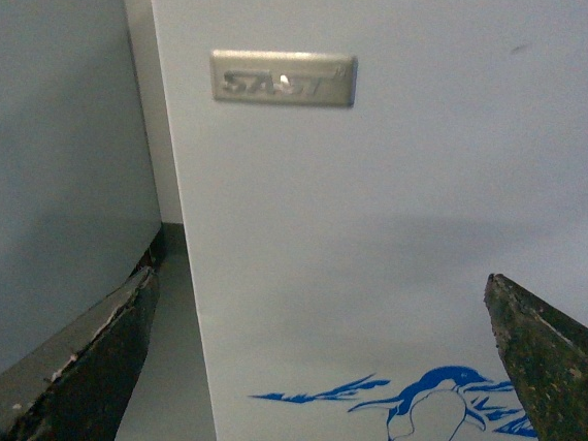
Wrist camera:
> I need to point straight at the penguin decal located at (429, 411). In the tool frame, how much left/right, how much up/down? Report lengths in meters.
The sideways and vertical offset from the gripper's axis to the penguin decal located at (429, 411) is 0.106 meters right and 0.237 meters down.
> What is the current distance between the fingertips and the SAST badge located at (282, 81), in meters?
The fingertips are 0.135 meters from the SAST badge located at (282, 81).
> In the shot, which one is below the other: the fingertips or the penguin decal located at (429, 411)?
The penguin decal located at (429, 411) appears below the fingertips in the shot.
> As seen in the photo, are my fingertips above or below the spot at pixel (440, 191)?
In the photo, the fingertips are below the spot at pixel (440, 191).
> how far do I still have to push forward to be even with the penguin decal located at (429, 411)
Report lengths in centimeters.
Still 11.8 centimeters.
